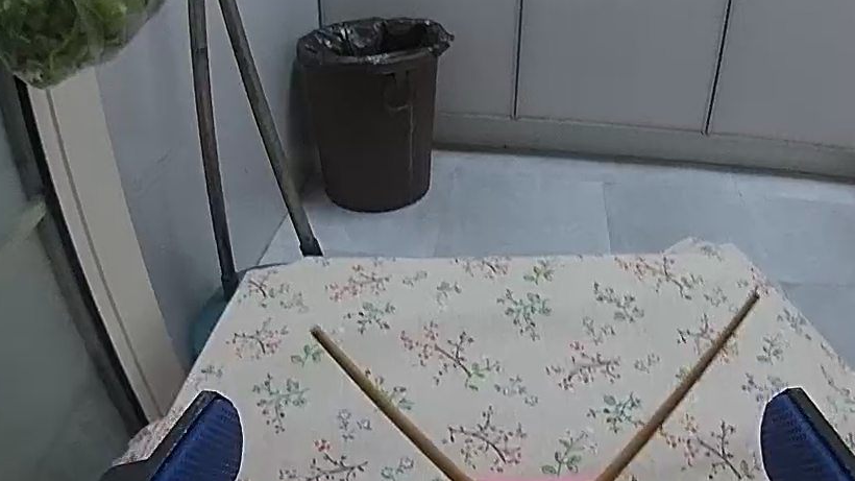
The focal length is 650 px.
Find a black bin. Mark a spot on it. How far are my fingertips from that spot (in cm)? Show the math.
Where the fingertips would meet: pixel (503, 388), depth ≈ 13.1 cm
Black bin: pixel (370, 114), depth ≈ 106.4 cm
Ahead = object depth − fingertip depth = 106.4 − 13.1 = 93.3 cm
Right of the fingertips ≈ -22.7 cm
Down from the fingertips ≈ -21.5 cm
Distance = √(ahead² + right² + down²) = √(93.3² + (-22.7)² + (-21.5)²) = 98.4 cm
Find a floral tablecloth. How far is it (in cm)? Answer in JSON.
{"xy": [506, 354], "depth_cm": 51.3}
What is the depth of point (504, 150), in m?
1.381
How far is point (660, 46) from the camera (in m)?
1.229
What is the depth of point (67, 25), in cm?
21.7
